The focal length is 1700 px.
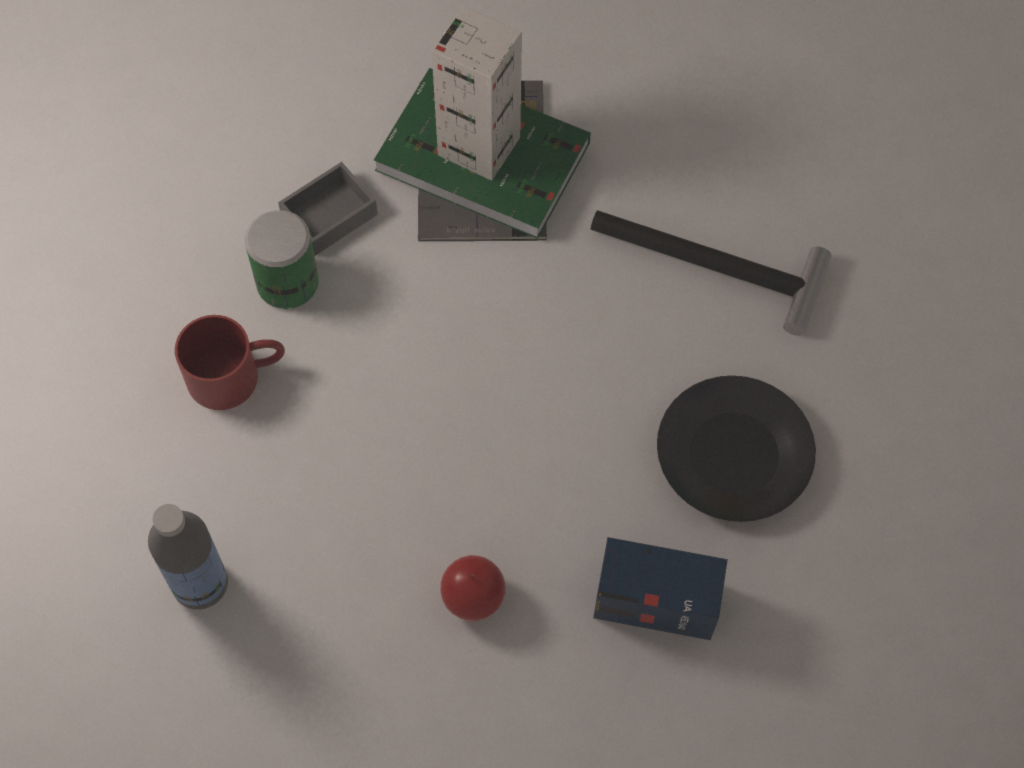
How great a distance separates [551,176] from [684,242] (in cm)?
18.0

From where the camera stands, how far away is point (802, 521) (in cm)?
189.5

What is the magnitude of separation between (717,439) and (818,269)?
246 millimetres

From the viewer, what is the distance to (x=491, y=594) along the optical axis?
179.8 cm

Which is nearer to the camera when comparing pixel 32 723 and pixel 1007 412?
pixel 32 723

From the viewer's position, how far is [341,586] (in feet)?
6.100

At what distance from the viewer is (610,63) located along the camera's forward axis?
215.9 centimetres

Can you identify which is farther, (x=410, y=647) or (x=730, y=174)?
(x=730, y=174)

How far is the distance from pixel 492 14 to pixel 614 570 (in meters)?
0.797

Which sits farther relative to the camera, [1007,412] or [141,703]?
[1007,412]

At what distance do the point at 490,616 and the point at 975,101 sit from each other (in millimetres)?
908

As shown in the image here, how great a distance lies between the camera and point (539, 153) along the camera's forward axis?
2.060 meters

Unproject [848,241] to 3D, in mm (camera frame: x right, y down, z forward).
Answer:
(406, -172, 2050)

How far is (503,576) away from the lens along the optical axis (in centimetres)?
182.6

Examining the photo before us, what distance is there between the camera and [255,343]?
1.909 metres

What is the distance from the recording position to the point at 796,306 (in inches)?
78.08

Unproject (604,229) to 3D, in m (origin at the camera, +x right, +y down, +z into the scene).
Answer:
(0.111, -0.185, 2.033)

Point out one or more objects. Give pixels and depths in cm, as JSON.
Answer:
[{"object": "bottle", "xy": [187, 557], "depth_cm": 171.7}, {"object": "hammer", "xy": [730, 265], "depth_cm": 200.8}]
